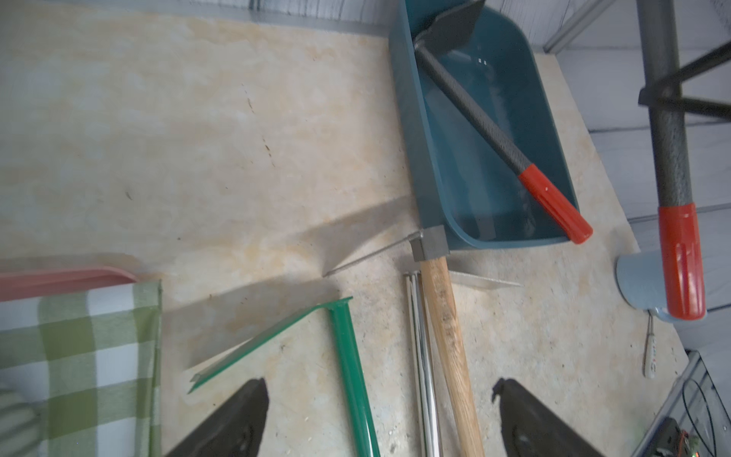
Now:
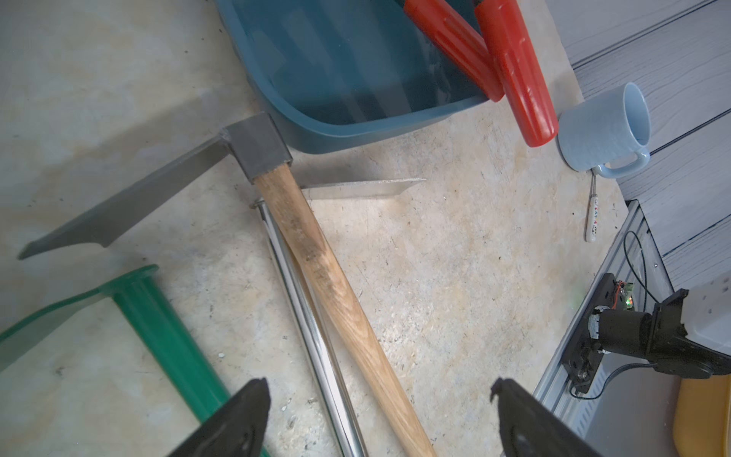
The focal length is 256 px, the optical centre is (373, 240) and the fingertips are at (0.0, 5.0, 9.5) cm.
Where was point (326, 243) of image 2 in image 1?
[456, 312]
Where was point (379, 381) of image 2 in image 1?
[470, 434]
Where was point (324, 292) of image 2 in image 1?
[448, 346]
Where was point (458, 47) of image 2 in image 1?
[553, 206]
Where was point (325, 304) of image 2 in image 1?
[446, 355]
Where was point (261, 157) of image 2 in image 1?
[435, 249]
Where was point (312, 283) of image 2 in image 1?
[441, 337]
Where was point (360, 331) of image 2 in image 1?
[464, 384]
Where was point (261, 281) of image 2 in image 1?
[394, 326]
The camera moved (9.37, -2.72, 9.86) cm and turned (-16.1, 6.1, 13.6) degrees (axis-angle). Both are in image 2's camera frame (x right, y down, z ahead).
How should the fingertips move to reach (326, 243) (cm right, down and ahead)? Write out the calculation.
Match in image 1: (456, 312)
Lens distortion: small
Corrected for the turn = (456, 312) rotated by (16.1, -6.1, -13.6) degrees = (430, 221)
Disparity in x = 430 - 326 = 104 px
Pixels from centre = 430 - 373 = 57 px
Depth = (focal length * move right - pixels from centre * move ahead) / disparity = (256 * 9.37 - 57 * 9.86) / 104 = (2398.72 - 562.02) / 104 = 1836.7 / 104 = 17.7 cm
Right of the camera = (x - centre x) * depth / focal length = (326 - 373) * 17.7 / 256 = -3.2 cm
Down from the camera = (y - centre y) * depth / focal length = (243 - 240) * 17.7 / 256 = 0.2 cm
From the fingertips = (right, down, depth) - fingertips = (-3.2, 0.2, 17.7) - (0.0, 5.0, 9.5) = (-3.2, -4.8, 8.2) cm
If I closed now, would that point be between the fingertips? no
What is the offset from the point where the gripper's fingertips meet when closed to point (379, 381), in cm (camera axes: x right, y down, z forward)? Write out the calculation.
Match in image 1: (470, 434)
Lens distortion: small
Corrected for the turn = (470, 434) rotated by (16.1, -6.1, -13.6) degrees = (457, 315)
Disparity in x = 457 - 379 = 78 px
Pixels from centre = 457 - 373 = 84 px
Depth = (focal length * move right - pixels from centre * move ahead) / disparity = (256 * 9.37 - 84 * 9.86) / 78 = (2398.72 - 828.24) / 78 = 1570.48 / 78 = 20.1 cm
Right of the camera ~ 0.5 cm
Down from the camera ~ 10.4 cm
From the fingertips = (right, down, depth) - fingertips = (0.5, 10.4, 20.1) - (0.0, 5.0, 9.5) = (0.5, 5.4, 10.6) cm
If I closed now, would that point be between the fingertips? no
